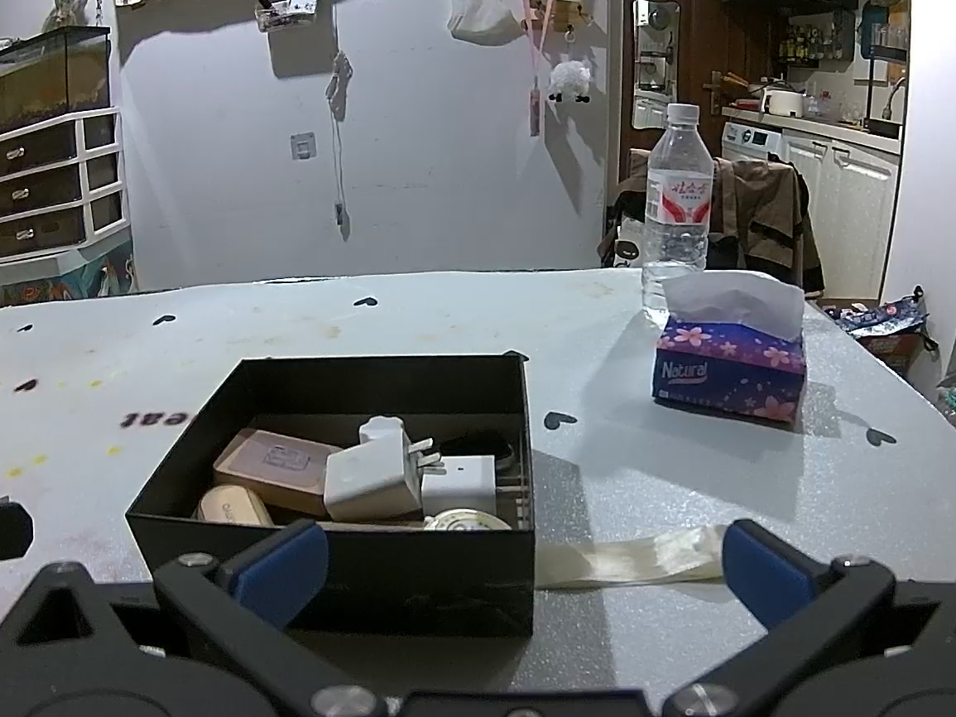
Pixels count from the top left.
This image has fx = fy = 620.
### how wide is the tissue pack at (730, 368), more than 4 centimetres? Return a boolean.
True

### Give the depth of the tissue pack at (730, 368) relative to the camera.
Close to 44.1 centimetres.

